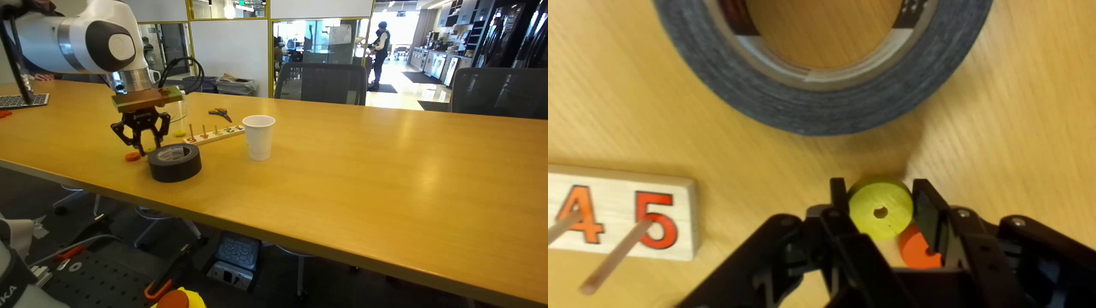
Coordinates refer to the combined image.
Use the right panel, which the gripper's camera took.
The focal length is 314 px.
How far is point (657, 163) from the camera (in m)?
0.19
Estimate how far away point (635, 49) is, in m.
0.16
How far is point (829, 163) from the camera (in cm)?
18.6
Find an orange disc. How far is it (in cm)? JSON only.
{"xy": [916, 252], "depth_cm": 19.6}
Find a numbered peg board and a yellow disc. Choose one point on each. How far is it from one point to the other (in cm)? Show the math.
Numbered peg board: pixel (685, 205), depth ~ 18.5 cm
Yellow disc: pixel (879, 224), depth ~ 16.7 cm
Gap in the image plane ~ 11.1 cm
Depth gap = 18.5 - 16.7 = 1.8 cm
Straight-line distance = sqrt(gap in the image plane**2 + depth gap**2) = sqrt(11.1**2 + 1.8**2) = 11.2 cm
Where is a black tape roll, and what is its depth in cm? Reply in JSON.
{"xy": [812, 113], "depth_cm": 12.6}
